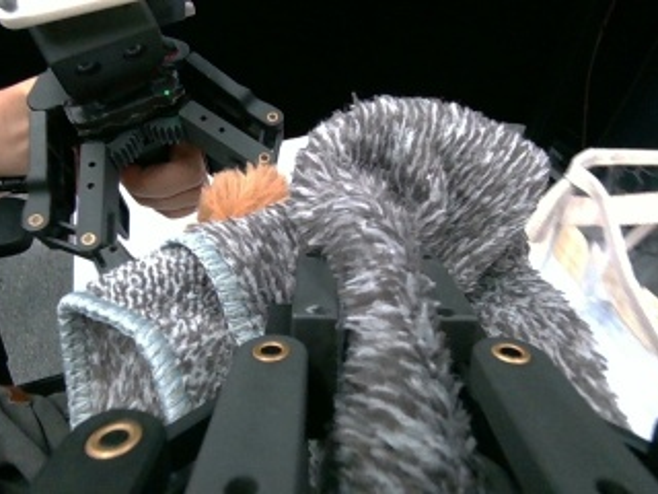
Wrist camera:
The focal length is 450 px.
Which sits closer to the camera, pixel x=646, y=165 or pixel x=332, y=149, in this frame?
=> pixel x=332, y=149
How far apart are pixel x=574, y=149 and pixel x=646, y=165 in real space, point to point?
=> 59.5 inches
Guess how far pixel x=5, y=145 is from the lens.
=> 11.9 inches
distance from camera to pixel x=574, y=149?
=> 65.9 inches
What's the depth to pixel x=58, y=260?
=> 55.4 inches
